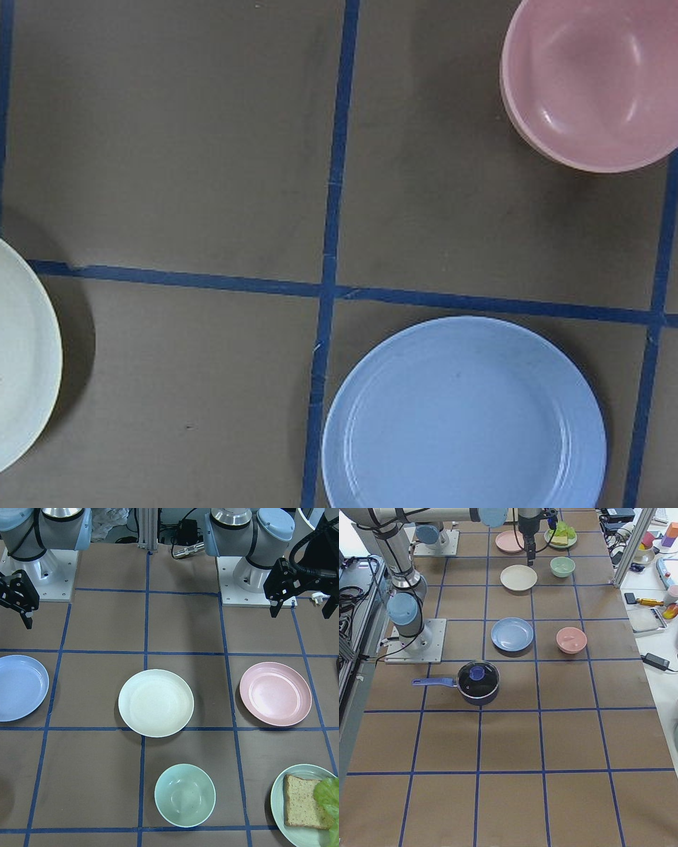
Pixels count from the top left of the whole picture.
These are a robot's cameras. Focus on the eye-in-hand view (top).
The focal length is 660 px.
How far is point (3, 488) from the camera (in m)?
0.50
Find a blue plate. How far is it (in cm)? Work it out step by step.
Position in the image: (464, 454)
Endpoints: (322, 455), (607, 455)
Size in pixels = 607 - 322 = 285 px
Real size ≈ 20.4 cm
Distance = focal length × real size / size in pixels = 660 × 20.4 / 285 = 47.2 cm
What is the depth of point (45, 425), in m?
0.49
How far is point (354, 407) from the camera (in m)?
0.48
